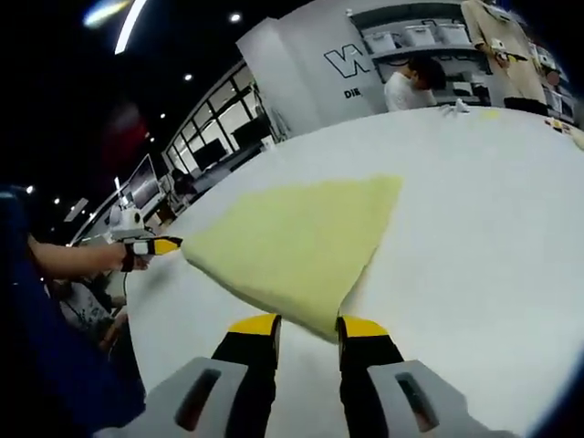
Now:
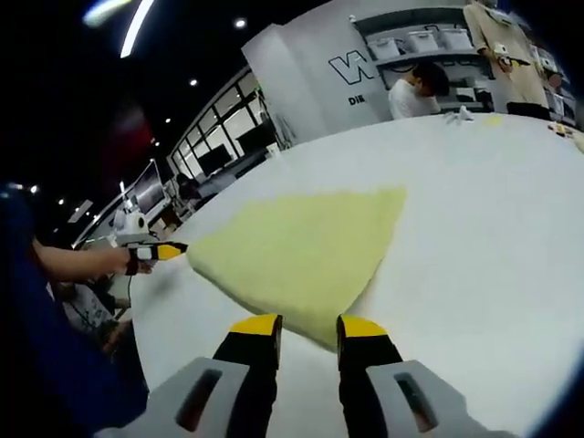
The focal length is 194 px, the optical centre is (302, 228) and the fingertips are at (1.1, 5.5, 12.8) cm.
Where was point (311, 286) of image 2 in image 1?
[306, 276]
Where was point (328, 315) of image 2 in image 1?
[324, 306]
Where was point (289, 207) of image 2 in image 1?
[284, 197]
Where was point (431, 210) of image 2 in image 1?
[426, 199]
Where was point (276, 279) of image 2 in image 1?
[272, 269]
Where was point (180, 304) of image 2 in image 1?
[175, 297]
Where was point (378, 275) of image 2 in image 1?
[372, 264]
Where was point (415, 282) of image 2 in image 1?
[409, 271]
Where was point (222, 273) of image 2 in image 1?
[217, 264]
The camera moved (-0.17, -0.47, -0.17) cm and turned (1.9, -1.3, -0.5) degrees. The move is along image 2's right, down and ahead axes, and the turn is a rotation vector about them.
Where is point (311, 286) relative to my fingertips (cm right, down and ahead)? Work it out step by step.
In image 1: (306, 276)
Lens distortion: small
Without the rotation = (306, 276) rotated by (-1.9, 1.3, 0.5) degrees = (310, 283)
Parallax in y = 283 - 286 = -3 px, too small to triangulate
Depth ≈ 17.8 cm
Right of the camera ≈ 0.8 cm
Down from the camera ≈ 5.6 cm
From the fingertips = (right, down, depth) - fingertips = (0.8, 5.6, 17.8) - (1.1, 5.5, 12.8) = (-0.3, 0.1, 5.0) cm
If I closed now, would that point be between the fingertips? no
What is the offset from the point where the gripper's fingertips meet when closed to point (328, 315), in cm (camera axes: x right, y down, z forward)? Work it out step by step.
In image 1: (324, 306)
Lens distortion: small
Without the rotation = (324, 306) rotated by (-1.9, 1.3, 0.5) degrees = (328, 314)
Parallax in y = 314 - 315 = -1 px, too small to triangulate
Depth ≈ 14.4 cm
Right of the camera ≈ 2.1 cm
Down from the camera ≈ 7.1 cm
From the fingertips = (right, down, depth) - fingertips = (2.1, 7.1, 14.4) - (1.1, 5.5, 12.8) = (1.0, 1.6, 1.6) cm
If I closed now, would that point be between the fingertips? no
